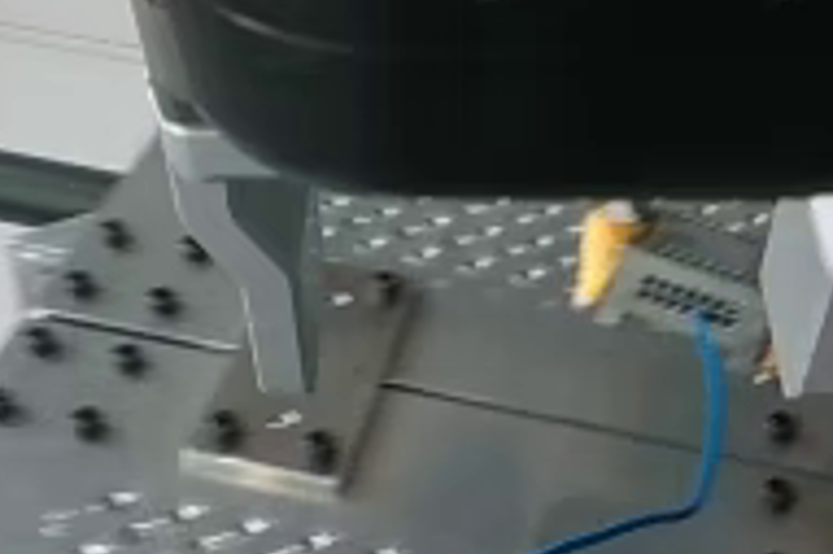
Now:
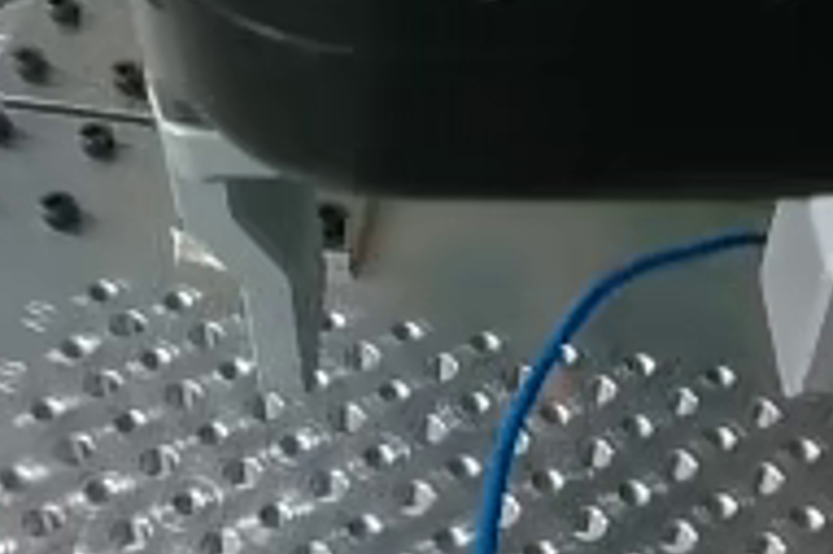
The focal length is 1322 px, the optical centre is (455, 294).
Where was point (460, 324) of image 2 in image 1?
[432, 550]
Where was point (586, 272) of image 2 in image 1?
[547, 512]
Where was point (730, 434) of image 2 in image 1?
out of view
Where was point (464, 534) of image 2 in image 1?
out of view
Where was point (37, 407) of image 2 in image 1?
out of view
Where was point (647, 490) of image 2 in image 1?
out of view
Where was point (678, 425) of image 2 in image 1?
out of view
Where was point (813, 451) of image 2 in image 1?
out of view
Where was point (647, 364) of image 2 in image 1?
out of view
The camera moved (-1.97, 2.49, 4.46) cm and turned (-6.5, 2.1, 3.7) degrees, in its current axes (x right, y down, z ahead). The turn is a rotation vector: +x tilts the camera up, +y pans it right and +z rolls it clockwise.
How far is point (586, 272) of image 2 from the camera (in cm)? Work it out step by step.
Match in image 1: (547, 512)
Lens distortion: small
With the camera's turn undone = (547, 512) rotated by (6.5, -2.1, -3.7) degrees = (506, 355)
Parallax in y = 355 - 272 = 83 px
Pixels from centre = 355 - 294 = 61 px
Depth = (focal length × move down - pixels from centre × move ahead) / parallax = (1322 × 2.49 - 61 × 4.46) / 83 = (3291.78 - 272.06) / 83 = 3019.72 / 83 = 36.4 cm
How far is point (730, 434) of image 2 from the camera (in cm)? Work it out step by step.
Match in image 1: out of view, so can't triangulate
Depth ≈ 32.3 cm
